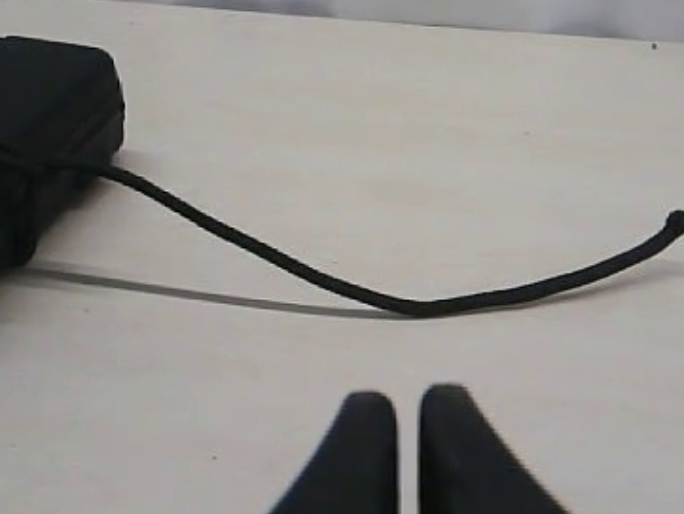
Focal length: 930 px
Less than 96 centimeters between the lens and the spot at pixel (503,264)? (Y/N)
Y
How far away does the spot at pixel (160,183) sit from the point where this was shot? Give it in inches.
20.6 inches
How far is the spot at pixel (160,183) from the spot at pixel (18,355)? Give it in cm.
14.8 centimeters
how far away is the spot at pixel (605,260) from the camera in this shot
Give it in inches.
18.1 inches
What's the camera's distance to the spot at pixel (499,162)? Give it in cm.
54.6 centimeters
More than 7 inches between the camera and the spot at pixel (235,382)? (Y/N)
Y
